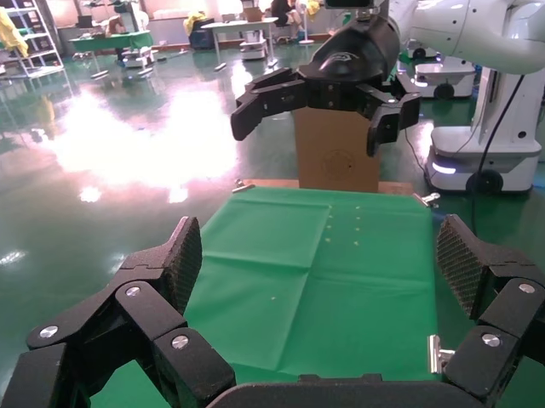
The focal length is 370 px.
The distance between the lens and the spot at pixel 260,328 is 27.6 in.
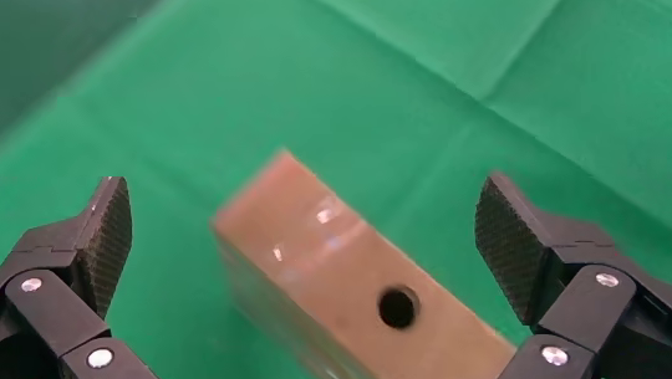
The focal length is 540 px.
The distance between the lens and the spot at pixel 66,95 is 18.5 in.
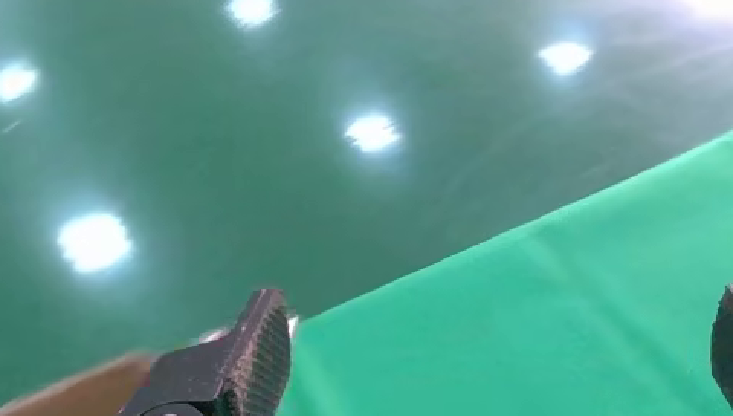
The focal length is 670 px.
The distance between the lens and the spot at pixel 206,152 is 24.9 in.
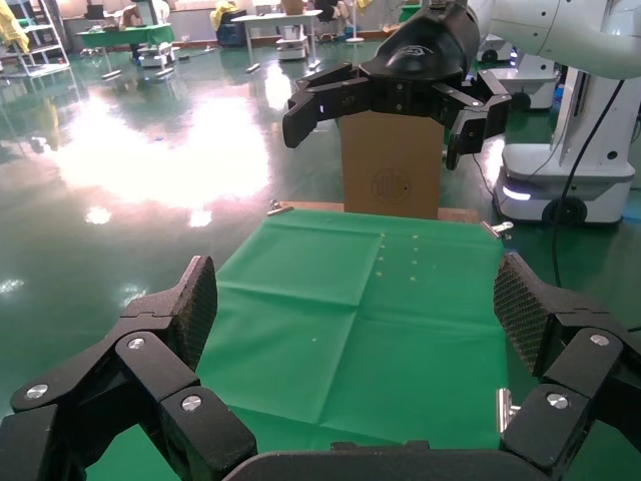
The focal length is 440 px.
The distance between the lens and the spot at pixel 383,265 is 37.6 in.
